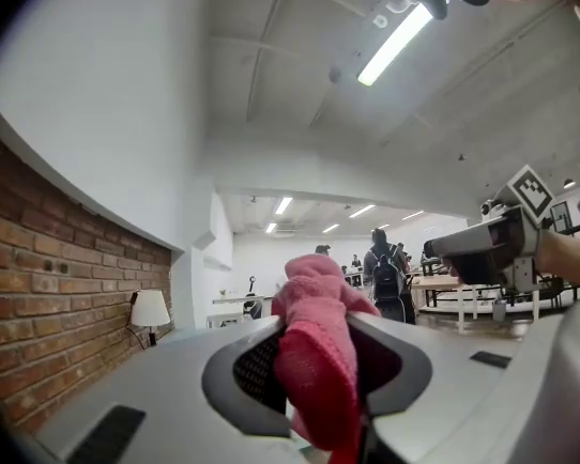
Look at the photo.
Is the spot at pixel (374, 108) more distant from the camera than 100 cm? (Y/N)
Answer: Y.
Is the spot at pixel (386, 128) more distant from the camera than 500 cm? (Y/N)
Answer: N.
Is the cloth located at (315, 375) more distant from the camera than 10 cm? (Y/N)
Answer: N.
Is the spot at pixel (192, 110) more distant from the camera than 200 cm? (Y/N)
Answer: N.
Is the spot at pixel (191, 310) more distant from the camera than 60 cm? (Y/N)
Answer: Y.
